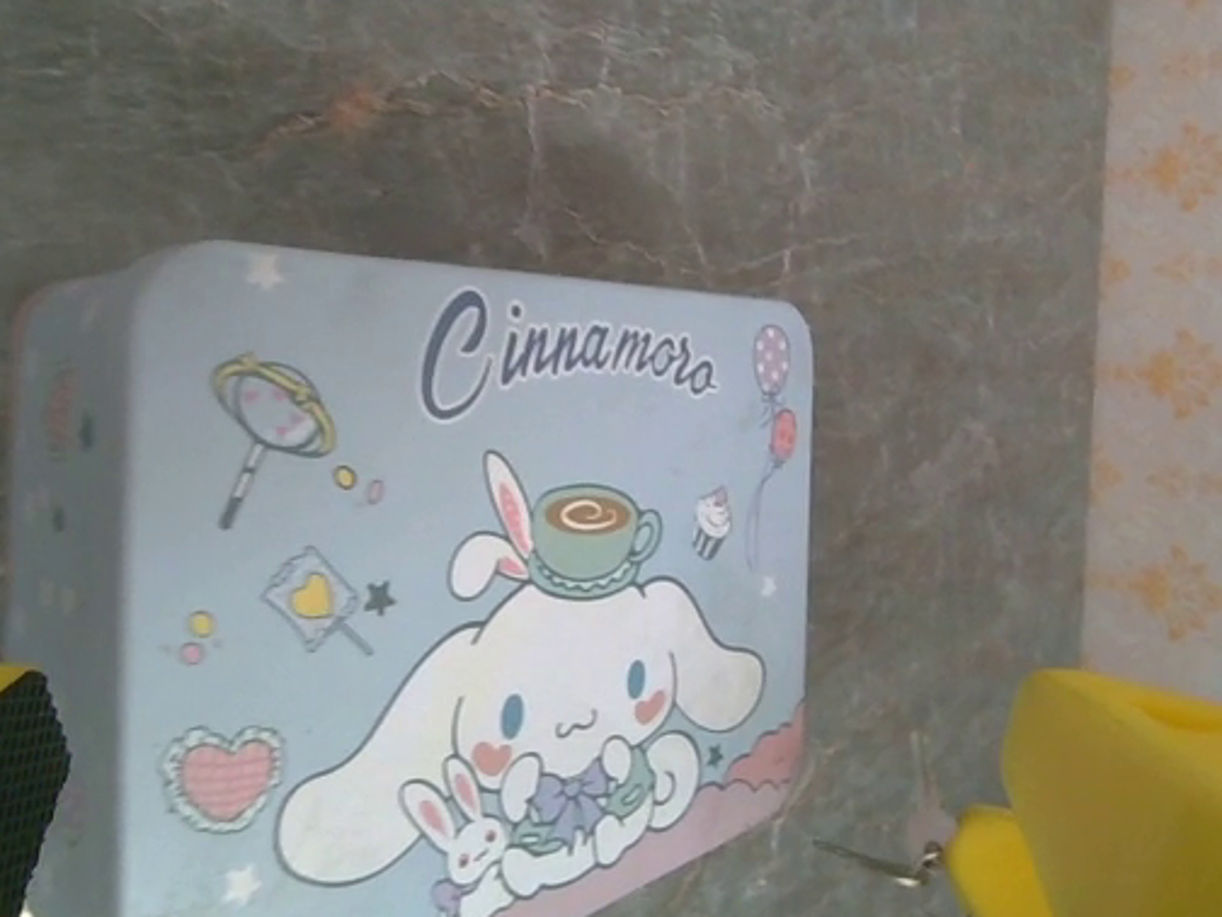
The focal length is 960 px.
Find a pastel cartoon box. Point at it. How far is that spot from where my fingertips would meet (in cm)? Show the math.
Where the fingertips would meet: at (528, 712), depth ≈ 9.4 cm
Pastel cartoon box: at (413, 561), depth ≈ 16.2 cm
Forward = object depth − fingertip depth = 16.2 − 9.4 = 6.8 cm
Right of the fingertips ≈ -1.9 cm
Down from the fingertips ≈ 0.0 cm
Total distance = √(forward² + right² + down²) = √(6.8² + (-1.9)² + 0.0²) = 7.1 cm
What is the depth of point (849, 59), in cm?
40.3
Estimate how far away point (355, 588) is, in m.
0.155
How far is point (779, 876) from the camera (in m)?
0.370
